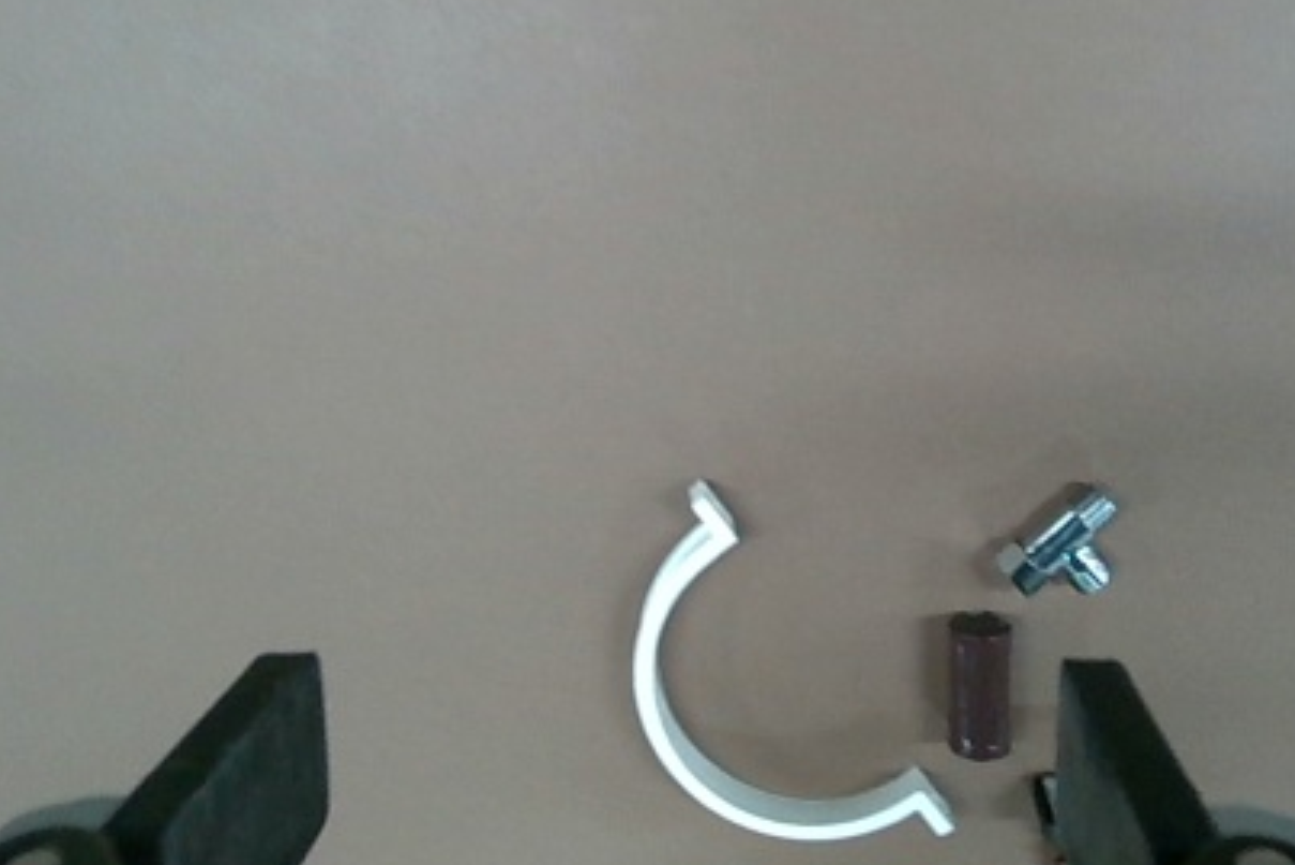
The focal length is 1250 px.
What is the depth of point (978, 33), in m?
0.560
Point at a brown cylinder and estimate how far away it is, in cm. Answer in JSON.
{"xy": [984, 638], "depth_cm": 56.8}
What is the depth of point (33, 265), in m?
0.569
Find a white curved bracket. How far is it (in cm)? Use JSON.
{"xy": [904, 799], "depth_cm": 58.0}
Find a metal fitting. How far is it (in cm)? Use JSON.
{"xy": [1062, 548], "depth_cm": 56.8}
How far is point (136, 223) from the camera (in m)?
0.567
